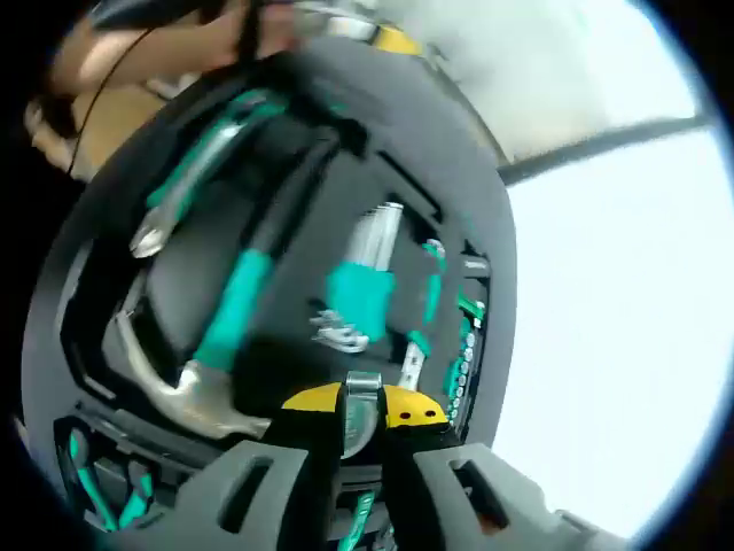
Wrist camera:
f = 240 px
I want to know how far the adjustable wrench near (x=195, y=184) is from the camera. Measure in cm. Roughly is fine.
It's 11 centimetres away.

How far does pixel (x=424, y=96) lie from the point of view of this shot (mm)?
It's roughly 409 millimetres from the lens.

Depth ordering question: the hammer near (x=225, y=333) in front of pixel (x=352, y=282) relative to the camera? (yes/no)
Yes.

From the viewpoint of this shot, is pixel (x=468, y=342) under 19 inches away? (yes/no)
Yes.

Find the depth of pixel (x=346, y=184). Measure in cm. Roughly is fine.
About 18 centimetres.

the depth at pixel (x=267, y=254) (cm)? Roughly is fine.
Its depth is about 13 centimetres.

